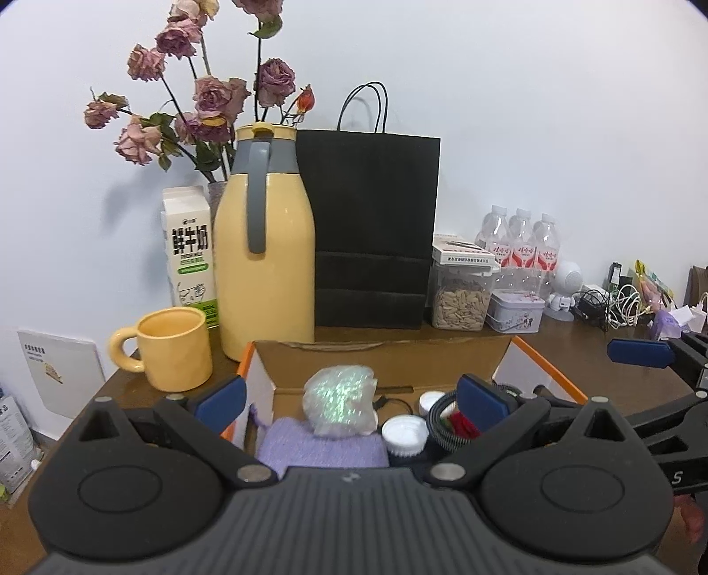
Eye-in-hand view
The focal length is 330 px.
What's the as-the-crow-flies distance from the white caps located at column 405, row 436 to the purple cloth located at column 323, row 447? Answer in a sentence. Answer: A straight line from the white caps located at column 405, row 436 to the purple cloth located at column 323, row 447 would be 0.072m long.
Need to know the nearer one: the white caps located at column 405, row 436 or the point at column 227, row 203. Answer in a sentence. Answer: The white caps located at column 405, row 436 and the point at column 227, row 203 differ in depth, and the closer of them is the white caps located at column 405, row 436.
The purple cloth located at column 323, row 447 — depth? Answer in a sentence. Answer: In camera coordinates, the purple cloth located at column 323, row 447 has a depth of 0.239m.
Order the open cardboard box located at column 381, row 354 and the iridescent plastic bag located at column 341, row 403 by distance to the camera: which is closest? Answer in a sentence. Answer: Of the iridescent plastic bag located at column 341, row 403 and the open cardboard box located at column 381, row 354, the one nearer the lens is the iridescent plastic bag.
